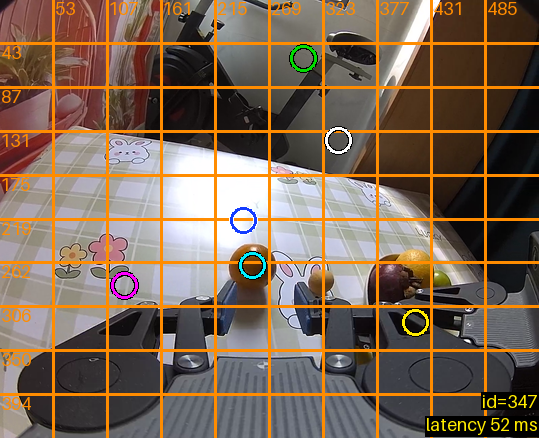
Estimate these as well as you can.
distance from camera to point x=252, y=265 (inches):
8.4
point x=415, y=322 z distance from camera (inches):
2.9
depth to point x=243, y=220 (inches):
11.9
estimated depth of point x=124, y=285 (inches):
7.7
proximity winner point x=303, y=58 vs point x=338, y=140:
point x=303, y=58
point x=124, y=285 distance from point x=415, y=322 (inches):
8.5
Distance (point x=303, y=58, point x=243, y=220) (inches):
43.5
